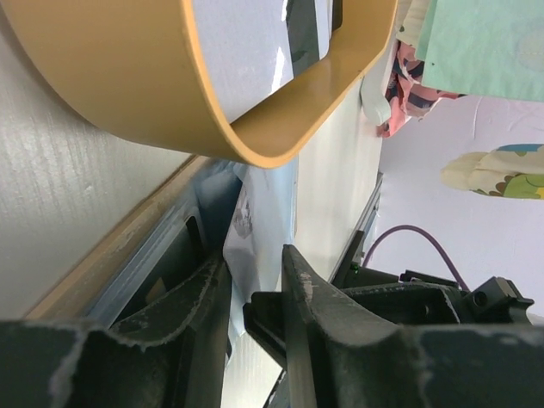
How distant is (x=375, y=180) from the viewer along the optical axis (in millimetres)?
620

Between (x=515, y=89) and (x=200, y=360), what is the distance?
11.05 inches

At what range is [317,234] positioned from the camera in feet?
1.036

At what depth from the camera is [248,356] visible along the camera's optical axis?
0.706ft

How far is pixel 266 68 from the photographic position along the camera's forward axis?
0.312 feet

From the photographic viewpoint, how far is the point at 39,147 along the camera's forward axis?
7.5cm

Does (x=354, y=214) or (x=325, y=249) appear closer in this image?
(x=325, y=249)

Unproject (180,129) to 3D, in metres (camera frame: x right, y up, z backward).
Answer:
(-0.016, 0.013, -0.062)

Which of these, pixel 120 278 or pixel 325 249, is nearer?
pixel 120 278

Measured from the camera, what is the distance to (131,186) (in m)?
0.102

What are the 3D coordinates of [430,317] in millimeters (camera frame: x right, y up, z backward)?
(66, -47, -155)

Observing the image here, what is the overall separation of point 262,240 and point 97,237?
3.29 inches

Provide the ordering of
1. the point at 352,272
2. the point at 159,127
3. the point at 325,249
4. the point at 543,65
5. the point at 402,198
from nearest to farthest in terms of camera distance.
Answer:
1. the point at 159,127
2. the point at 543,65
3. the point at 325,249
4. the point at 352,272
5. the point at 402,198

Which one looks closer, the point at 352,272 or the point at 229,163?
the point at 229,163

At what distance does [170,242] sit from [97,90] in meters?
0.060

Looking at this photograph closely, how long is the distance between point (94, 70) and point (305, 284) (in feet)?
0.230

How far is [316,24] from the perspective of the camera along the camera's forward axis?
10.6cm

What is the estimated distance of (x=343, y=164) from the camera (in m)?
0.362

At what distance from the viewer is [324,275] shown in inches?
15.17

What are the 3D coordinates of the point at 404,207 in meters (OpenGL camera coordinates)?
(0.256, -0.008, -0.731)

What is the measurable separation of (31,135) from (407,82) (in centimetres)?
47.3

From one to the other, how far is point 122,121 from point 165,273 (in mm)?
57

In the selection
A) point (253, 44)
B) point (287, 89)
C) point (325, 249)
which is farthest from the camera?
point (325, 249)
